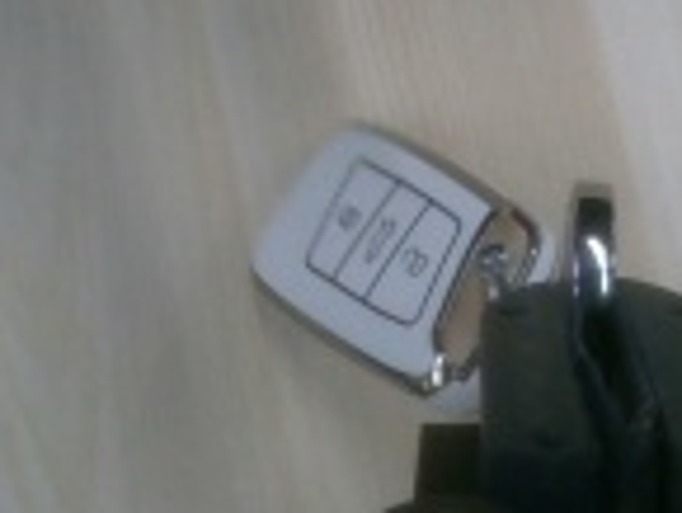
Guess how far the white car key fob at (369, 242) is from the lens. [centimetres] Depth: 19.9 cm.
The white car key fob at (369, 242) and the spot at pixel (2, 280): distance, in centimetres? Looks like 8.3 cm.
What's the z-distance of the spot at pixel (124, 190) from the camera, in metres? Roughly 0.226 m.
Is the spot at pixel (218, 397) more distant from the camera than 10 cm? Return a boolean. True
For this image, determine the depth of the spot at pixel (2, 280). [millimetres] 229 mm, roughly.
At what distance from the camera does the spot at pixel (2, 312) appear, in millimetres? 229 mm.
